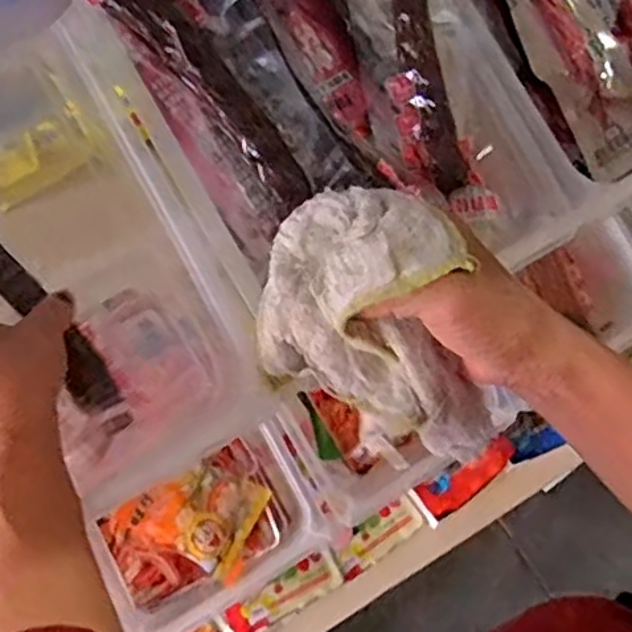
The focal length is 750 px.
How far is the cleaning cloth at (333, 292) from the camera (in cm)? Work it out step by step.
Edge pixels: (384, 188), (384, 442)
Physical size ≈ 13.4 cm
Size in the image = 442 − 188 = 254 px
Distance = focal length × physical size ÷ size in the image = 750 × 13.4 ÷ 254 = 39.6 cm
